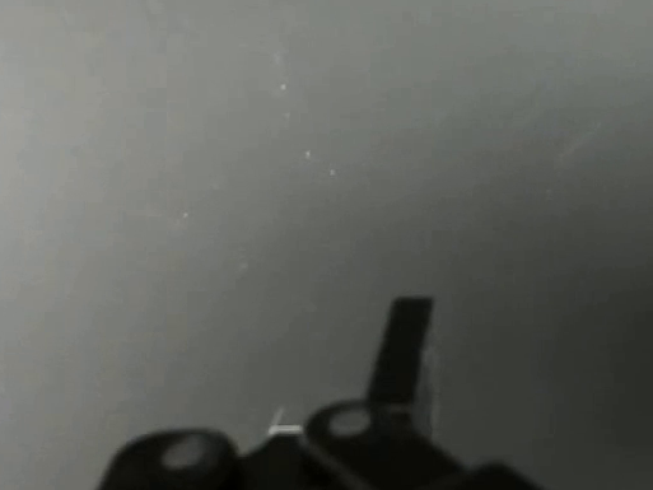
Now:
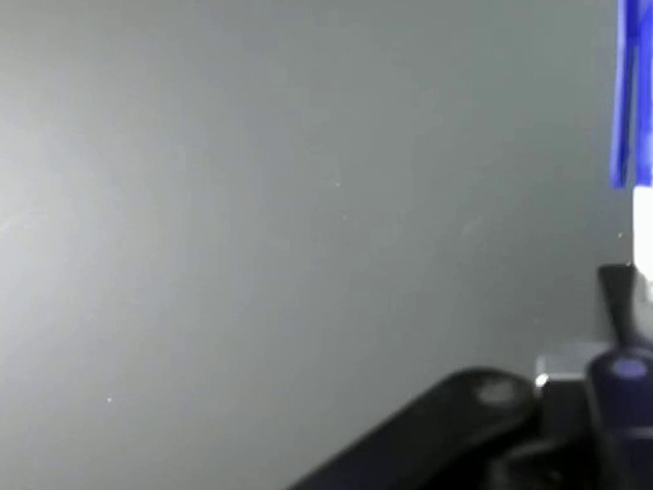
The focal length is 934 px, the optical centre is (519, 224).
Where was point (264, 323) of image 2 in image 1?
[160, 391]
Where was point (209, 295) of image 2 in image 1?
[32, 347]
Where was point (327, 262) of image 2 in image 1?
[280, 253]
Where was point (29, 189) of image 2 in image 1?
out of view
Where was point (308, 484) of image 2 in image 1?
on the gripper
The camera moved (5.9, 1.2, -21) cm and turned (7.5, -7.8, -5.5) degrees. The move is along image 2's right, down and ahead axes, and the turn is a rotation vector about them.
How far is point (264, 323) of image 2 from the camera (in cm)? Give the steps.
In image 1: (160, 391)
Lens distortion: small
Corrected for the turn = (160, 391) rotated by (-7.5, 7.8, 5.5) degrees = (272, 481)
Shift in y = 481 - 323 = 158 px
Pixels from centre = 481 - 224 = 257 px
Depth = (focal length * move down - pixels from centre * move ahead) / shift = (934 * 1.2 - 257 * (-21)) / 158 = (1120.8 - (-5397)) / 158 = 6517.8 / 158 = 41.3 cm
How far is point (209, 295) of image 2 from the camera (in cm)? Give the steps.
In image 1: (32, 347)
Lens distortion: small
Corrected for the turn = (32, 347) rotated by (-7.5, 7.8, 5.5) degrees = (161, 423)
Shift in y = 423 - 295 = 128 px
Pixels from centre = 423 - 224 = 199 px
Depth = (focal length * move down - pixels from centre * move ahead) / shift = (934 * 1.2 - 199 * (-21)) / 128 = (1120.8 - (-4179)) / 128 = 5299.8 / 128 = 41.4 cm
